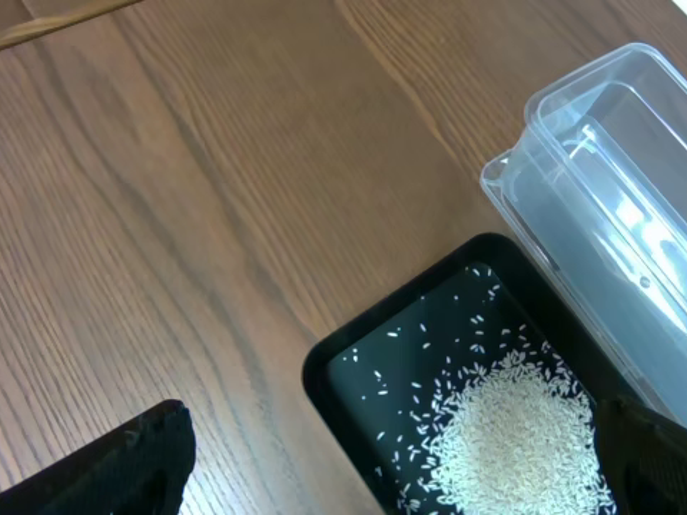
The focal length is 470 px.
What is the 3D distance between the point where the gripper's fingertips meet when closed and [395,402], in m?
0.253

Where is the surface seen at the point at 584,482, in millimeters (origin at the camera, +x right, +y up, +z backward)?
(175, -164, -319)

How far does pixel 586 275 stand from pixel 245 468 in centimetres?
28.6

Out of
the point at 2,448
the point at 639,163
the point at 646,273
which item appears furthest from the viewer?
the point at 639,163

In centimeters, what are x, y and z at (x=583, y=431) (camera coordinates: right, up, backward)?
(18.0, -13.1, -33.1)

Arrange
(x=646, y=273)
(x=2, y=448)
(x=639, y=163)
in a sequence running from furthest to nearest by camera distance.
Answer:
(x=639, y=163) → (x=2, y=448) → (x=646, y=273)

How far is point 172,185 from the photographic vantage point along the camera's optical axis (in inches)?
15.26

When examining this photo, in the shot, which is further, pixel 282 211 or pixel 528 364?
pixel 282 211

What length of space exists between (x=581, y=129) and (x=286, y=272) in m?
0.296

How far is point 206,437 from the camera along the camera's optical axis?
0.326 m

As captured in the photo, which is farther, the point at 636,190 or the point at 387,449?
the point at 636,190

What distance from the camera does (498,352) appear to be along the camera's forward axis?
0.349m

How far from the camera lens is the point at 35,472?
318 mm

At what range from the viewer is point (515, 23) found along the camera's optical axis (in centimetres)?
46.2

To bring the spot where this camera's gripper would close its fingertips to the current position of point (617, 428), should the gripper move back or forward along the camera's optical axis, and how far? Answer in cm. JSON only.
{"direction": "back", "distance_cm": 1.7}

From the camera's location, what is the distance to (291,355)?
34.5 cm

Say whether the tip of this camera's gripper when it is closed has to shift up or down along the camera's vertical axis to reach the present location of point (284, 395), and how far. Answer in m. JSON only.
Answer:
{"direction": "down", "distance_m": 0.064}

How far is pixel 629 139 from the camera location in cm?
37.6

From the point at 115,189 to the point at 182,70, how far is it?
12.4cm

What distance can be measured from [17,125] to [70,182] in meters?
0.071

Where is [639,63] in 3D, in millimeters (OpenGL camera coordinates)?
(226, 149, -332)

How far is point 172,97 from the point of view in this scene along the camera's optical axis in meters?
0.416

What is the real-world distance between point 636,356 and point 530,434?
0.339ft

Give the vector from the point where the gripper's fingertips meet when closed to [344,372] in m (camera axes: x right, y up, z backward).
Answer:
(-0.008, -0.050, -0.247)

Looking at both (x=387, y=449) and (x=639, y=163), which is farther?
(x=639, y=163)

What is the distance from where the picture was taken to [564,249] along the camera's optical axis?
0.355m

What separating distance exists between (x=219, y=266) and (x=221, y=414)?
0.108 meters
